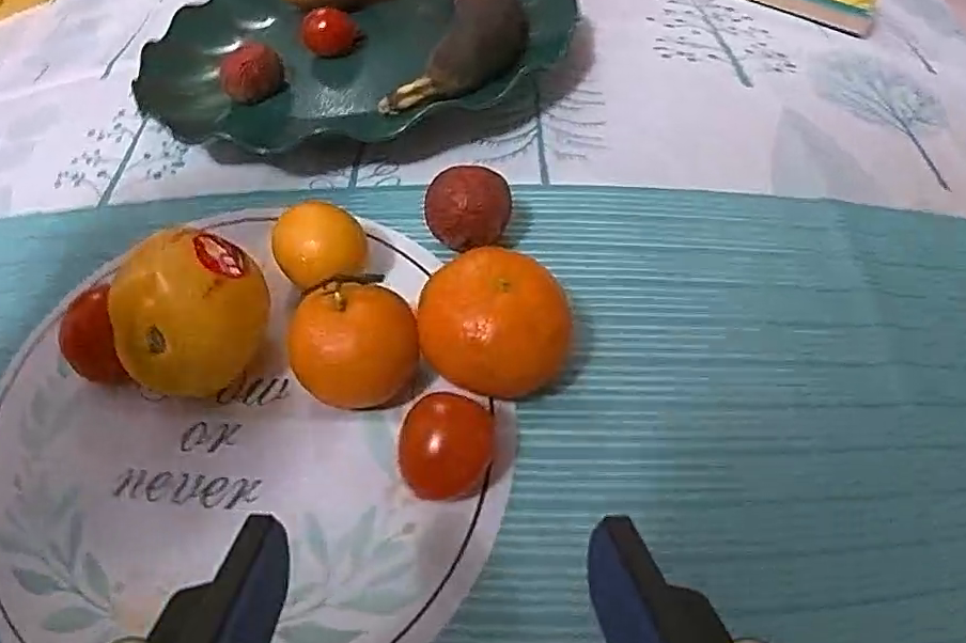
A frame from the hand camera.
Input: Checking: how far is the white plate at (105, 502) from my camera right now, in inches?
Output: 7.7 in.
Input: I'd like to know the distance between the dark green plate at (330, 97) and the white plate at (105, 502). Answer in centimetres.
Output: 21.7 cm.
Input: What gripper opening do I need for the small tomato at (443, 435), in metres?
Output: 0.026 m.
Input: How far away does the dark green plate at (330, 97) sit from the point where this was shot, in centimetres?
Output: 30.4 cm.
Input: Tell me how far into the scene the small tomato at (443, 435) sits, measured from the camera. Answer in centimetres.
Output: 17.4 cm.
